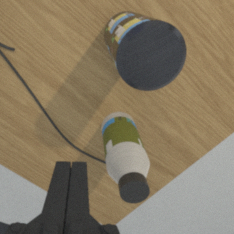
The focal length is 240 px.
In this image, the depth of the can at (145, 50) is roughly 6.9 in.
The bottle at (125, 157) is at a depth of 10.1 in.
The distance from the can at (145, 50) to the bottle at (125, 157) is 4.8 in.
The distance of the point at (17, 125) from the point at (122, 90) is about 6.3 in.
The point at (105, 21) lies at roughly 11.4 in from the camera.
